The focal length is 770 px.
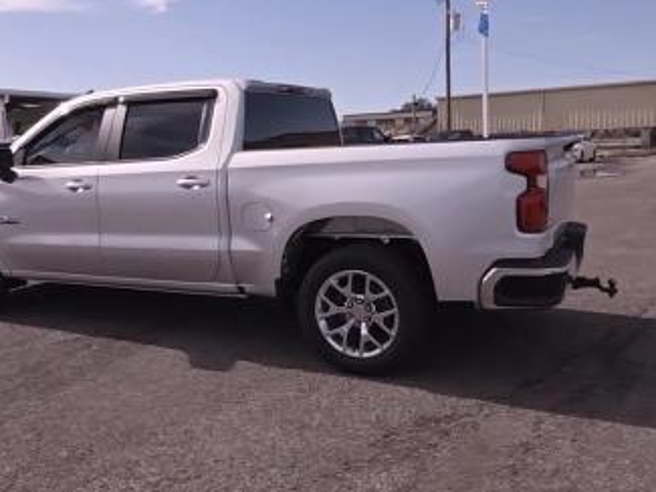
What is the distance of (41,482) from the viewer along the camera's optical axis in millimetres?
3474

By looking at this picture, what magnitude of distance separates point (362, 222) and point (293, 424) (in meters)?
1.37

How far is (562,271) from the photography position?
4436 mm

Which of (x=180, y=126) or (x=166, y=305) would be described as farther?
(x=166, y=305)

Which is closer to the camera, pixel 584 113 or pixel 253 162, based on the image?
pixel 253 162

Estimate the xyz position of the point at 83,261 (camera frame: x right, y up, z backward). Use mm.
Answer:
(-1914, -117, -5933)

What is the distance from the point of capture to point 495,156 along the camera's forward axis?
432cm

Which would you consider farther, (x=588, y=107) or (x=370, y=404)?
(x=588, y=107)

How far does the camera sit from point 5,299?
7200 mm

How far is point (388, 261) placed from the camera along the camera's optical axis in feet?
15.4

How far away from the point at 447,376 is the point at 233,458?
1.71 m

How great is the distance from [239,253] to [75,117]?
196cm

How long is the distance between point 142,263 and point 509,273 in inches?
106

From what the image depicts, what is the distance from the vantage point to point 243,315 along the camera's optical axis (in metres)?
6.55

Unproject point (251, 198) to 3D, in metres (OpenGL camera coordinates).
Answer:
(-0.51, 0.32, -5.05)

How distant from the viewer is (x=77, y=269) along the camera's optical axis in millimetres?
6015

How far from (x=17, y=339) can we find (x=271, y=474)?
10.5 ft

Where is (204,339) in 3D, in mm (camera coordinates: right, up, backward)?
(-938, -711, -5804)

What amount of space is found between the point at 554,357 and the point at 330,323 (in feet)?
5.18

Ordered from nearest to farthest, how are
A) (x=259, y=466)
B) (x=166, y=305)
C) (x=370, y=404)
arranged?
(x=259, y=466)
(x=370, y=404)
(x=166, y=305)

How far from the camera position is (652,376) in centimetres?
487

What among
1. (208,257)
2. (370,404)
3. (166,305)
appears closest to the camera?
(370,404)

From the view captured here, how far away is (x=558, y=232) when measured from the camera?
4.88 metres
